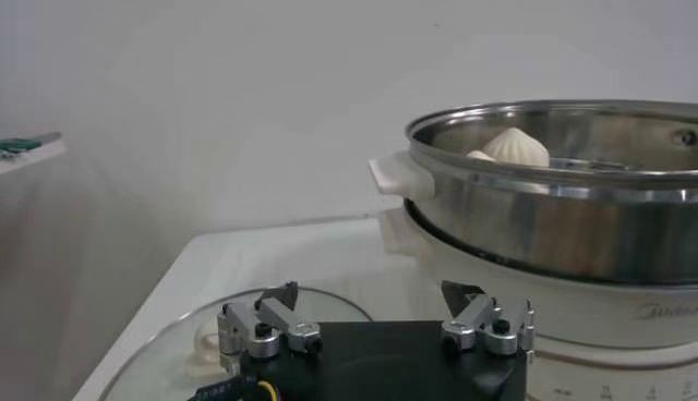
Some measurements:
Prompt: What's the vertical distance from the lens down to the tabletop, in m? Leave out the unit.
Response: 0.291

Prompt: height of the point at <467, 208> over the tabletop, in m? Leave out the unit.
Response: 0.181

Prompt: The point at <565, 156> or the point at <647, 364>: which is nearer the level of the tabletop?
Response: point at <647, 364>

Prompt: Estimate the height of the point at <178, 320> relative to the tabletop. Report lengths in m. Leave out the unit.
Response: 0.000

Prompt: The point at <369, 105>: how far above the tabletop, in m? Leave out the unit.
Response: 0.206

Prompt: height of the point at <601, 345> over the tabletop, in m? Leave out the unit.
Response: 0.092

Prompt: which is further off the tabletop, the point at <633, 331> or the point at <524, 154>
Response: point at <524, 154>

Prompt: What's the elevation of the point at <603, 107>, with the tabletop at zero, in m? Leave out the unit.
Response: 0.213

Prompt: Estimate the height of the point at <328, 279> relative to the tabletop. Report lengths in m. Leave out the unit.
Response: 0.000

